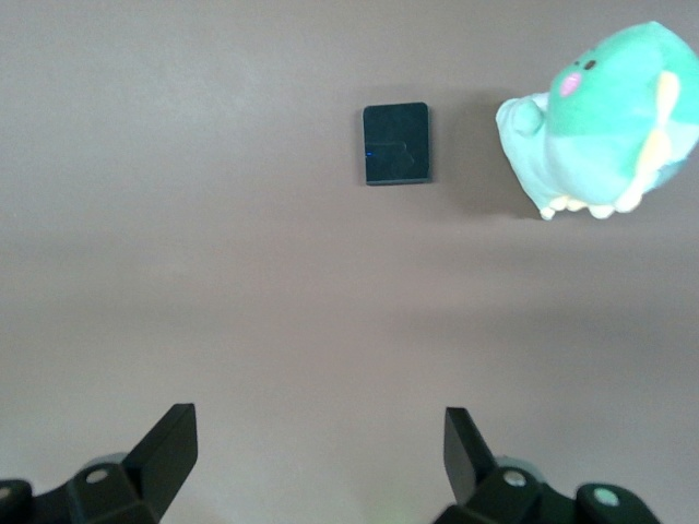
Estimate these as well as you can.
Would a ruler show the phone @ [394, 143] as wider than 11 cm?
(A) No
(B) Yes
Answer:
A
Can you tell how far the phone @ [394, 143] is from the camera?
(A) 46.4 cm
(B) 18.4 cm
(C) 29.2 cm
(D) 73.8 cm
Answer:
A
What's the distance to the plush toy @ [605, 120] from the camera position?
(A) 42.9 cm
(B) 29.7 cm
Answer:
B
